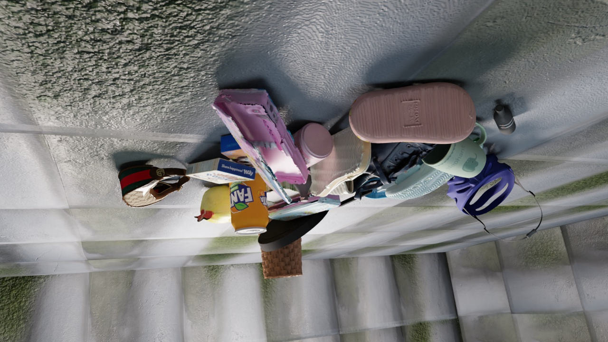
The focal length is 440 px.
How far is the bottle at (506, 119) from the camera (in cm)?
78.4
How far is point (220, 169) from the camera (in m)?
0.845
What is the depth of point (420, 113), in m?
0.638
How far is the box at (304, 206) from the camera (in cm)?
107.9
